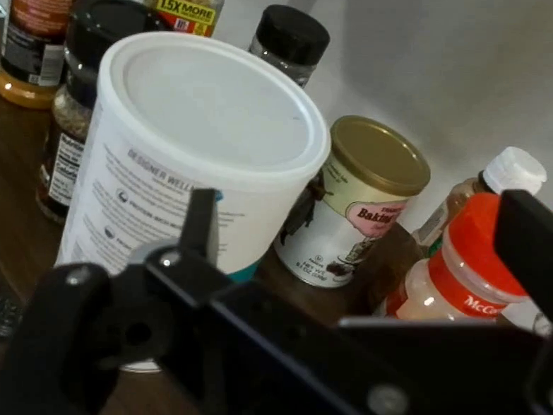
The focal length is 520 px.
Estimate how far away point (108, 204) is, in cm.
21.6
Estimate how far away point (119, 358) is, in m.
0.11
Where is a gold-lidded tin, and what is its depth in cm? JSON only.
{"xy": [349, 203], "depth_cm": 31.5}
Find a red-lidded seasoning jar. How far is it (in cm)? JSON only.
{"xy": [472, 259], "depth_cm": 24.9}
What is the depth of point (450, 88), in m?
0.51
